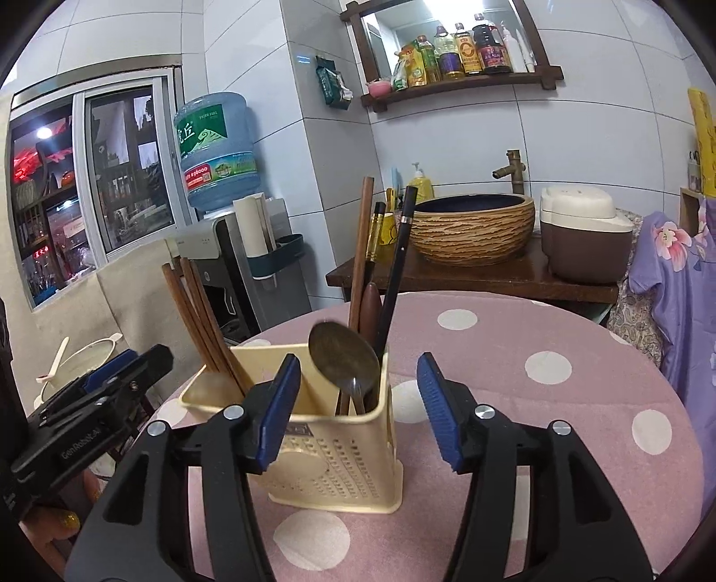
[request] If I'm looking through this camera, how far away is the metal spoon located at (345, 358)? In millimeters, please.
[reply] It's roughly 142 mm from the lens.
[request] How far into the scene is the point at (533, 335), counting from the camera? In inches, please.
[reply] The camera is 14.1 in from the point at (533, 335).
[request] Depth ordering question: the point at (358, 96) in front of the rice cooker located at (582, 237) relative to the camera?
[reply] Nope
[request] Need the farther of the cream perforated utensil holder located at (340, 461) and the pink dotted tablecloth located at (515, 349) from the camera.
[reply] The pink dotted tablecloth is further.
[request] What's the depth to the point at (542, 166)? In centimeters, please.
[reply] 72.1 cm from the camera.
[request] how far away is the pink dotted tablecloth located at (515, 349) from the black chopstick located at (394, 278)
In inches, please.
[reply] About 11.5 in.
